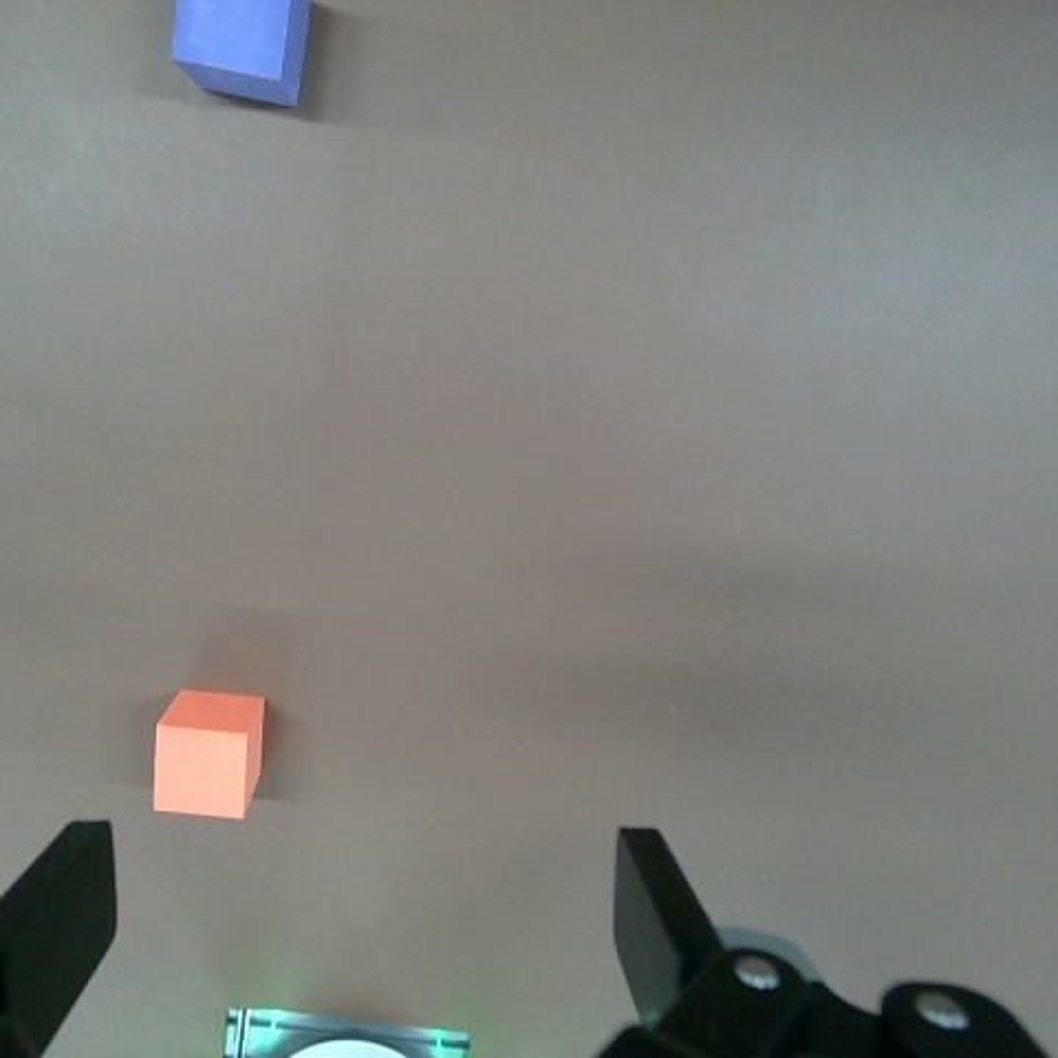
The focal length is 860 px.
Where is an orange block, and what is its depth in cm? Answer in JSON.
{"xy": [210, 752], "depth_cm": 56.0}
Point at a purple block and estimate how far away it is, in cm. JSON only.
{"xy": [241, 42], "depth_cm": 45.3}
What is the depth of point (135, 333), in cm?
54.9
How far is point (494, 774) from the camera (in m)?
0.630
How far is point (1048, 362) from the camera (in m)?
0.560
